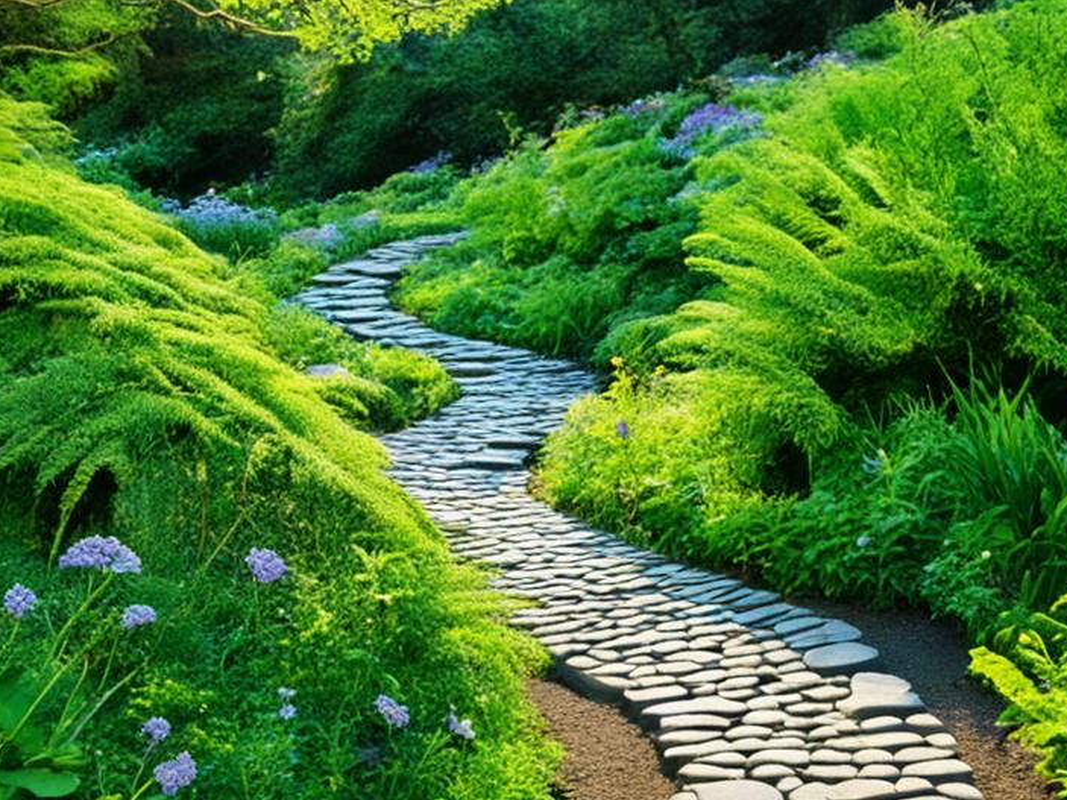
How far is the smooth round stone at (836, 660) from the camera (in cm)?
418.4
